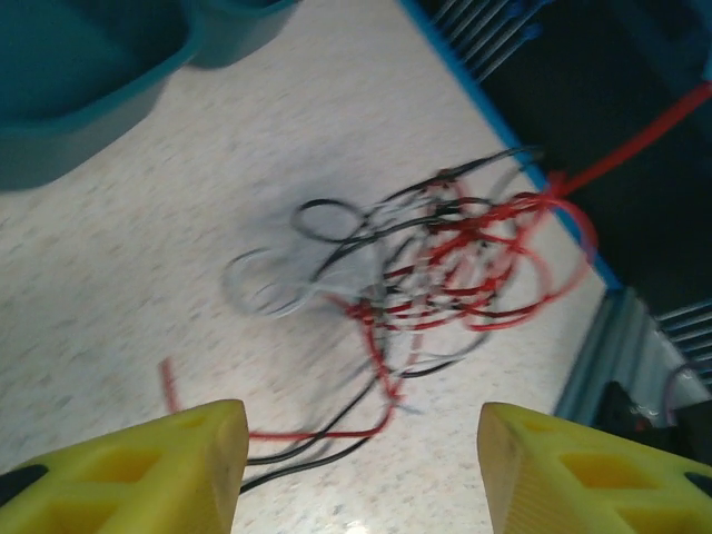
Query: which one closer to camera, the spot at (364, 310) or the spot at (251, 356)?
[A] the spot at (251, 356)
[B] the spot at (364, 310)
Result: [A] the spot at (251, 356)
Query: Checking: how far is the spot at (434, 462) from my camera right now?
[A] 0.182 metres
[B] 0.284 metres
Result: [B] 0.284 metres
Query: From where this photo was taken, how far away is the spot at (330, 179)?
[A] 0.347 metres
[B] 0.585 metres
Result: [A] 0.347 metres
Query: Compared with the spot at (98, 344), is the spot at (227, 82) closer to the camera?
[A] No
[B] Yes
Result: [A] No
